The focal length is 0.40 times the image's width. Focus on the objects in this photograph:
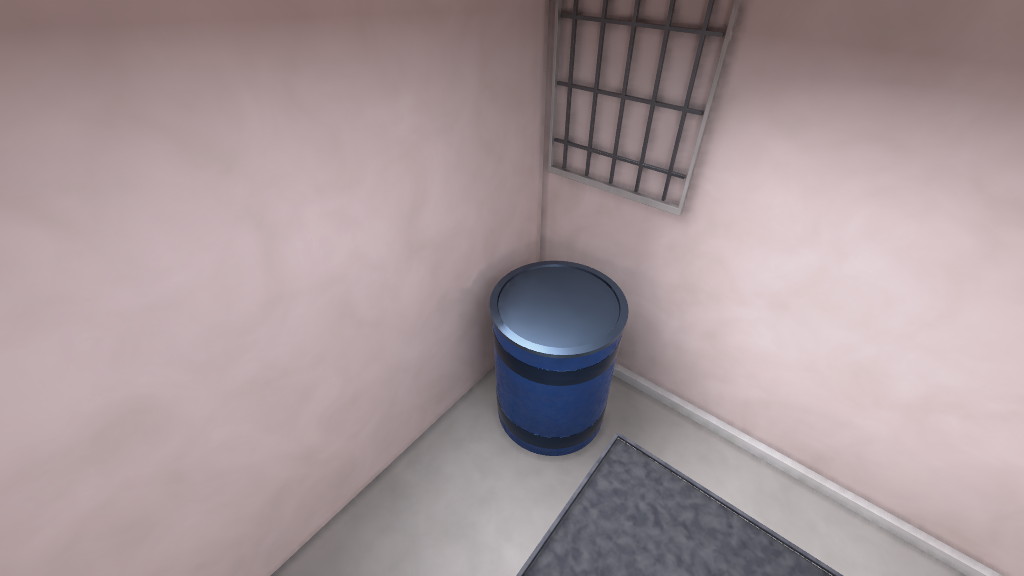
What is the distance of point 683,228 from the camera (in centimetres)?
225.5

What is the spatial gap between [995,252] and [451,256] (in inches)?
85.80

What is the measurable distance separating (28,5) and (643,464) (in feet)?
7.508

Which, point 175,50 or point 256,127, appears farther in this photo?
point 256,127

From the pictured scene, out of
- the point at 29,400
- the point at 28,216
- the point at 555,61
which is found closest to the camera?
the point at 28,216

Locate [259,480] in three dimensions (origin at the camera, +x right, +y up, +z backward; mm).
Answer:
(-1112, -848, -1903)

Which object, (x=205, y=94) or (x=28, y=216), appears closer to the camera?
(x=28, y=216)

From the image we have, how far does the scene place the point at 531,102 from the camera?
2303 millimetres

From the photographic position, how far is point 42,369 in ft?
3.783

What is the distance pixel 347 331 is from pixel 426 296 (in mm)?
468

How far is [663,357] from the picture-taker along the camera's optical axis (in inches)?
111.15

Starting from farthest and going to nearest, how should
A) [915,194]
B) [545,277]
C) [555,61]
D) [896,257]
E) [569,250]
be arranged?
[569,250] → [545,277] → [555,61] → [896,257] → [915,194]

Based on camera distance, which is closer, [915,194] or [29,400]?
[29,400]

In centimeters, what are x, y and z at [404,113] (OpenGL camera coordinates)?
(-42.6, 69.1, -171.0)

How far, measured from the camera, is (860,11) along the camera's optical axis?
143.6 centimetres

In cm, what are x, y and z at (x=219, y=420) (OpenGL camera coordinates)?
(-110.2, -49.9, -162.8)

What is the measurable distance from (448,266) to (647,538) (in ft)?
5.021

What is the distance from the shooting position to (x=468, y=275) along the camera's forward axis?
2.502m

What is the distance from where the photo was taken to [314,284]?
1709mm

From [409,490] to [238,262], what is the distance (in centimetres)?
171.8

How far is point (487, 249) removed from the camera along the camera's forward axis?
8.348ft

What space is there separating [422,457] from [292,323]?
1391 mm

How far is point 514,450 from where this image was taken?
2.729 metres
